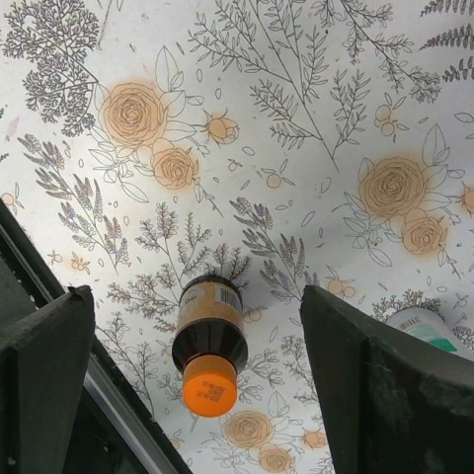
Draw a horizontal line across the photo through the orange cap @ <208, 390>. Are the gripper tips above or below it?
above

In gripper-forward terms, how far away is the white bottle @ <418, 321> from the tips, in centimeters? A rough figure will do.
about 6 centimeters

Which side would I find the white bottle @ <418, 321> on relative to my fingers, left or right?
right

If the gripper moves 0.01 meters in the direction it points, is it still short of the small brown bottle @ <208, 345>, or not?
yes

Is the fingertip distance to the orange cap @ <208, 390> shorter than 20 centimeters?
yes

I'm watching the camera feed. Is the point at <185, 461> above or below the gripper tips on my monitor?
below

